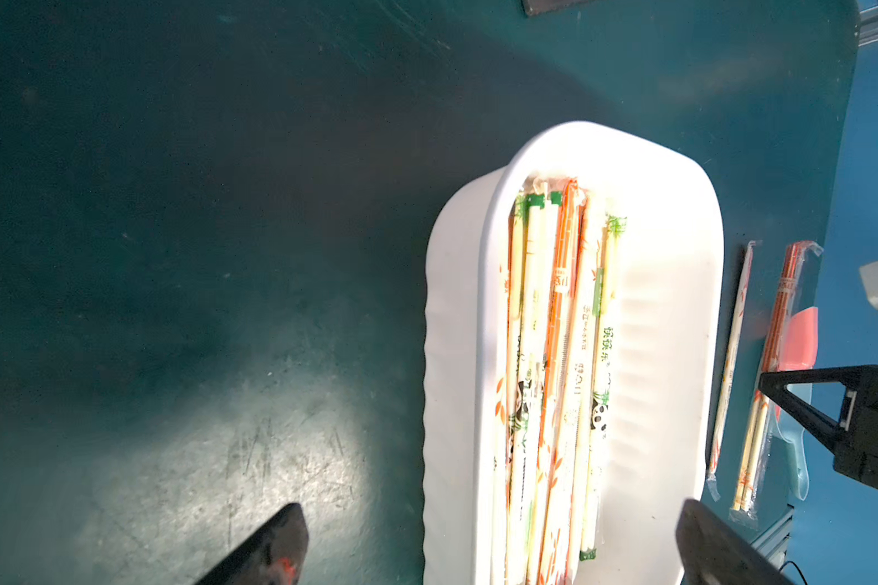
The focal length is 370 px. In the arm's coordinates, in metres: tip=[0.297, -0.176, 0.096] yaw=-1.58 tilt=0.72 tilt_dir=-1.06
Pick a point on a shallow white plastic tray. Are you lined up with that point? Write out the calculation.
Shallow white plastic tray: pixel (660, 188)
Going straight down, the gripper lands at: (378, 387)
Gap right in the image ~ 0.122 m
Gap up in the image ~ 0.081 m
Image right, in the arm's axes = (cos(yaw), sin(yaw)) = (cos(-1.58), sin(-1.58)) = (-0.009, -1.000)
Image up, in the arm's axes = (-sin(yaw), cos(yaw)) = (1.000, -0.009)
Move = gap right * image right + gap up * image up = 0.122 * (-0.009, -1.000) + 0.081 * (1.000, -0.009) = (0.080, -0.123) m
Target = tip + move = (0.297, -0.176) + (0.080, -0.123) = (0.377, -0.299) m
Length of the move = sqrt(0.080**2 + (-0.123)**2) = 0.147 m
Lined up (within 0.02 m)? 0.147 >= 0.02, so no
